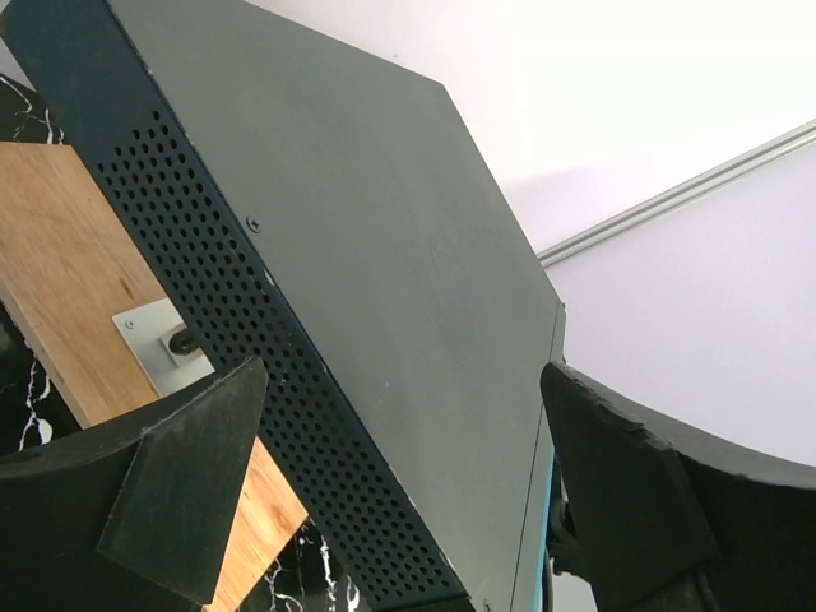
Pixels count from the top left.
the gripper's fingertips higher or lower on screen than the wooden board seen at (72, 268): lower
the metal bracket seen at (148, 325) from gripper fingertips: 15.4 inches
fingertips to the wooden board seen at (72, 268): 15.7 inches
